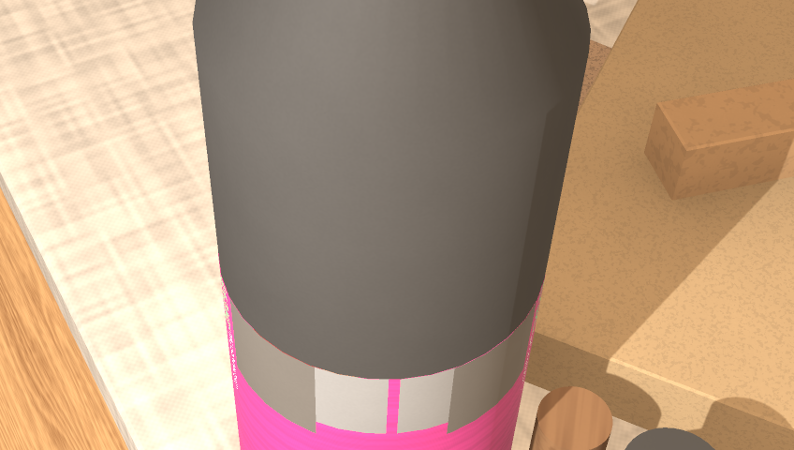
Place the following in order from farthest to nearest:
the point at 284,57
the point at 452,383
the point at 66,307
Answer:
the point at 66,307, the point at 452,383, the point at 284,57

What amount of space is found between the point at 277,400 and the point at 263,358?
16 mm

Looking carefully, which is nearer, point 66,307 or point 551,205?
point 551,205

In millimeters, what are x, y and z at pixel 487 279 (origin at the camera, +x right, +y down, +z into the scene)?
(21, 13, 284)

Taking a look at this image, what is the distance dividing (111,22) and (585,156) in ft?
0.917

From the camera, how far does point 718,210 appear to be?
453mm

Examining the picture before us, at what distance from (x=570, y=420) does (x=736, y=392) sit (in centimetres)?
6.0

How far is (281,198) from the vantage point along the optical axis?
10.37 inches

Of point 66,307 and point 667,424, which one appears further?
point 66,307

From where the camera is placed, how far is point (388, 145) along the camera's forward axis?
0.244 meters

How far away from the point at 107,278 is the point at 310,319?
24.9 cm

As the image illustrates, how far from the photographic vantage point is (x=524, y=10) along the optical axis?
246 millimetres

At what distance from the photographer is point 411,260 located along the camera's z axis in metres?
0.269

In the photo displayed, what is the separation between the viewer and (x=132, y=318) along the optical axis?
0.505 m

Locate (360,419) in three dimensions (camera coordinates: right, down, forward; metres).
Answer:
(-0.009, 0.050, 0.316)

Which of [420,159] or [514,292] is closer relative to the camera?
[420,159]

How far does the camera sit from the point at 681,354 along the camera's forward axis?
0.409 metres

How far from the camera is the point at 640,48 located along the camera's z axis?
512 mm

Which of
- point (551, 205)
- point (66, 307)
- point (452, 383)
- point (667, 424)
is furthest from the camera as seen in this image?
point (66, 307)

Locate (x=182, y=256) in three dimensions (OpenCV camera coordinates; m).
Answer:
(-0.092, 0.013, 0.527)

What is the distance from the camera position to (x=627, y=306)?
0.422 m

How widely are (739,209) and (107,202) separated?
0.271m

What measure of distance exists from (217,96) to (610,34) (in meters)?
0.411
